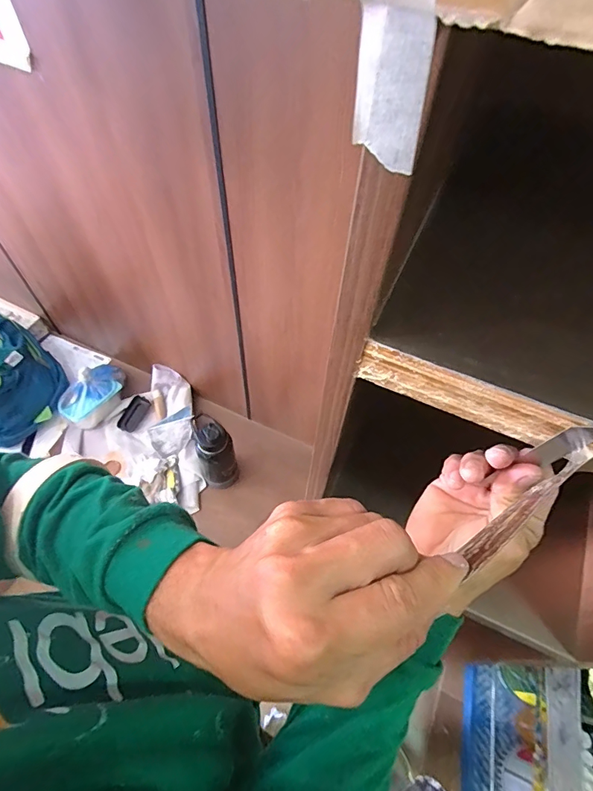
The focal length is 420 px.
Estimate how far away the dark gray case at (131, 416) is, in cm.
121.1
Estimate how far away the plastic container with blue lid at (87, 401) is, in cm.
118.3
